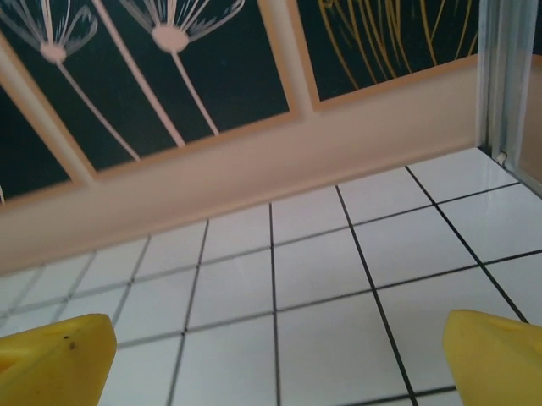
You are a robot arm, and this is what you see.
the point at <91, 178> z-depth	0.512 m.
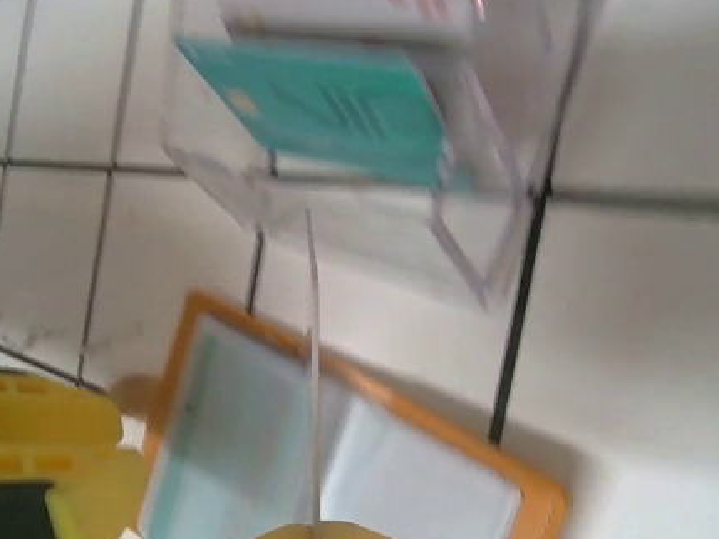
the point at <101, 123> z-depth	0.306 m.
